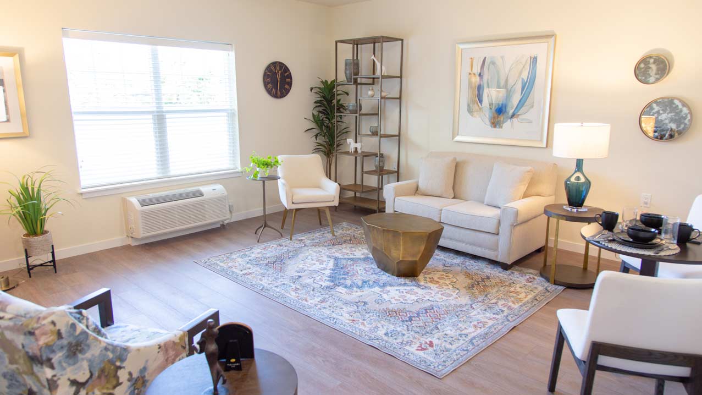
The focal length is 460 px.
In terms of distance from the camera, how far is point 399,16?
5.54 m

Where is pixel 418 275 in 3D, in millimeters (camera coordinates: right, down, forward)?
(564, 654, 3826)

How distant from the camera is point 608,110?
13.4 feet

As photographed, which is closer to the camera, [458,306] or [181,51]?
[458,306]

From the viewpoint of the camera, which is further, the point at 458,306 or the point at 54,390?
the point at 458,306

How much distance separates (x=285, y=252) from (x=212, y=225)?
1.33 meters

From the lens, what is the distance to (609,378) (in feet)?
8.09

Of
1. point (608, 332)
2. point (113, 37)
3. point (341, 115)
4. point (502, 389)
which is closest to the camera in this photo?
point (608, 332)

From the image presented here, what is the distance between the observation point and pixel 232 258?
429 centimetres

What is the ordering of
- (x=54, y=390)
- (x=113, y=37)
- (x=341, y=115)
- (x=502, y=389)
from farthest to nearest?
1. (x=341, y=115)
2. (x=113, y=37)
3. (x=502, y=389)
4. (x=54, y=390)

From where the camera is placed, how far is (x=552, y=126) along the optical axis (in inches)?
177

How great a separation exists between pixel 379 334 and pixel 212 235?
9.15 ft

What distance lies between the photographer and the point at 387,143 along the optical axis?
599 cm

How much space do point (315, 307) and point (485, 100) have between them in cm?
299

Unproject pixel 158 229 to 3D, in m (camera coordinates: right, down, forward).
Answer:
(-1.98, 0.32, 4.68)

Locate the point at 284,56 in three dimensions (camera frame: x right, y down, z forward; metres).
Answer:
(-0.86, -1.82, 5.89)

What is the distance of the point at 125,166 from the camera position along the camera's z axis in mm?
4676

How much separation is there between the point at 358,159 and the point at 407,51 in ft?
5.40

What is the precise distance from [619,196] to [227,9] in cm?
453

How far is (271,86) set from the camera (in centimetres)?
577

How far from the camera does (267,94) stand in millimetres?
5758

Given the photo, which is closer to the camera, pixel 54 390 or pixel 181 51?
pixel 54 390

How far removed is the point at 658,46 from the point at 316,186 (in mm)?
3501
